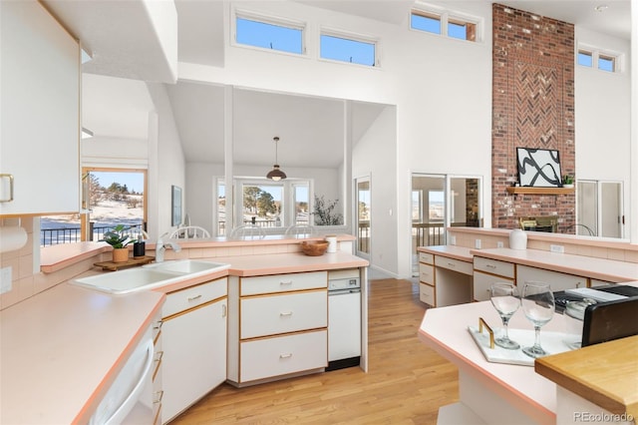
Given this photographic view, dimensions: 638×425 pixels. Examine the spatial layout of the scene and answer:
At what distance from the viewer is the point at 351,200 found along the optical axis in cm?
571

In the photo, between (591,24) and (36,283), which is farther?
(591,24)

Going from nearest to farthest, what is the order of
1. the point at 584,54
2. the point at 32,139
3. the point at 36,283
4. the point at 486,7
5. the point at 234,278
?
1. the point at 32,139
2. the point at 36,283
3. the point at 234,278
4. the point at 486,7
5. the point at 584,54

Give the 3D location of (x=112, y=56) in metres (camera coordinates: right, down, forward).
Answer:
(-1.04, -0.78, 1.52)

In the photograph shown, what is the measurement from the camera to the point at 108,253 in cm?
221

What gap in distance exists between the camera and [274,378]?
218 cm

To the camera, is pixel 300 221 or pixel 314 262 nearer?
pixel 314 262

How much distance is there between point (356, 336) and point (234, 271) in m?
1.08

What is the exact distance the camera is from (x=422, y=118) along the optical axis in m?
5.46

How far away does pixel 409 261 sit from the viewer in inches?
211

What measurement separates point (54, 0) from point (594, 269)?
10.7 ft

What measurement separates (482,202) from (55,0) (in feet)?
20.6

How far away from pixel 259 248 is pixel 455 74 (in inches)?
202

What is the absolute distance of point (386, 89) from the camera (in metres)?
5.30

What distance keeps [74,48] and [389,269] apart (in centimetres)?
520

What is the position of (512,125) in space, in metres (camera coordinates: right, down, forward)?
(3.81, -1.71, 5.94)

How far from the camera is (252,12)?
464 cm

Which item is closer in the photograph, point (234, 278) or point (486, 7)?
point (234, 278)

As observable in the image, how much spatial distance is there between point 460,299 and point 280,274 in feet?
8.70

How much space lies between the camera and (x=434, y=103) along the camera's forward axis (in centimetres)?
554

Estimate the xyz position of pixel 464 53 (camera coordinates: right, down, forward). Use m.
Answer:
(2.72, -2.98, 5.68)

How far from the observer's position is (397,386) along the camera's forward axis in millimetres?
2129

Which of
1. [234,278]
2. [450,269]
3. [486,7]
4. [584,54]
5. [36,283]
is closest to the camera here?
[36,283]
